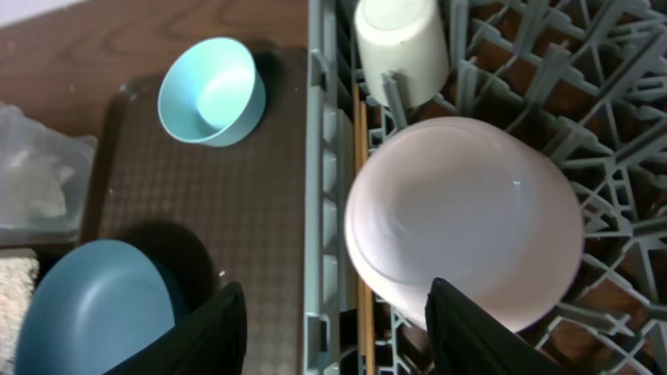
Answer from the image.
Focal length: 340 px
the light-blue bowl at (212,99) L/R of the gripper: left
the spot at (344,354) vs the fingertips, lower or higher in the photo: lower
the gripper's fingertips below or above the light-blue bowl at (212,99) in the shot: below
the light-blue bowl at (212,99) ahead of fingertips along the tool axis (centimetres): 33.5
